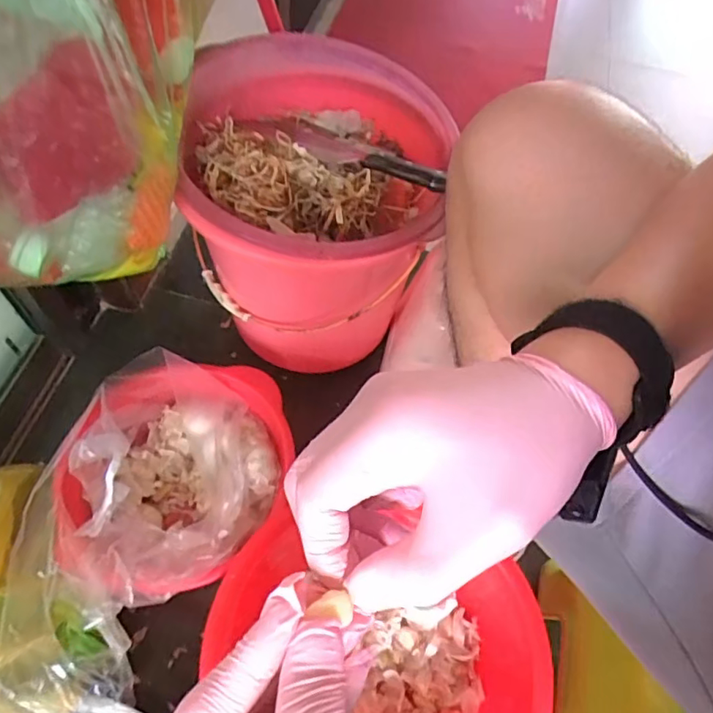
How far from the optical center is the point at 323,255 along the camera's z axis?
0.54 m

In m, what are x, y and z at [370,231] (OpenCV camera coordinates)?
(0.017, -0.146, 0.641)

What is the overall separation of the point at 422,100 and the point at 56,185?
50.3 centimetres

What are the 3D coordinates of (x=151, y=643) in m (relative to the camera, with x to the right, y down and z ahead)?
(-0.256, 0.360, 0.686)

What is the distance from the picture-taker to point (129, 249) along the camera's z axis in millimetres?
427

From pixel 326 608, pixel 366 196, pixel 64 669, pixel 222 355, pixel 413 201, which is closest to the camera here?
pixel 326 608

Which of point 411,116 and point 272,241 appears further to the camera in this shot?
point 411,116

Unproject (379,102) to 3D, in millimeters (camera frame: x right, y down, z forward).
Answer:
(31, -338, 728)

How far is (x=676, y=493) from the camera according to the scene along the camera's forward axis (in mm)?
356

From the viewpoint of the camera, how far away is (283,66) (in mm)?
743

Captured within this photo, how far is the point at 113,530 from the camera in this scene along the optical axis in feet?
1.88

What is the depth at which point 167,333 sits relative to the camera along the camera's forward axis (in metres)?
0.91

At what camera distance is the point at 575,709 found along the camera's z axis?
1.777 ft

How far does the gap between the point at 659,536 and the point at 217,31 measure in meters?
1.03

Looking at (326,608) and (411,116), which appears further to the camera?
(411,116)

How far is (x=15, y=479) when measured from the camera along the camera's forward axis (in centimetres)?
62.6

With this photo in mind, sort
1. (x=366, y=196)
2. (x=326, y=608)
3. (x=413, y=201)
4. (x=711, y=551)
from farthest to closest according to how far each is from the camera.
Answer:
(x=413, y=201), (x=366, y=196), (x=711, y=551), (x=326, y=608)

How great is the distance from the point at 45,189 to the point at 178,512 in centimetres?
49.2

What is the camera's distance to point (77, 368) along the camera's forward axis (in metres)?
0.83

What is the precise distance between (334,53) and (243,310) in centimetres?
35.1

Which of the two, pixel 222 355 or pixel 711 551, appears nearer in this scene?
pixel 711 551

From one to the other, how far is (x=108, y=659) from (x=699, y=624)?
512 mm

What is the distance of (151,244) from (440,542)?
1.160ft
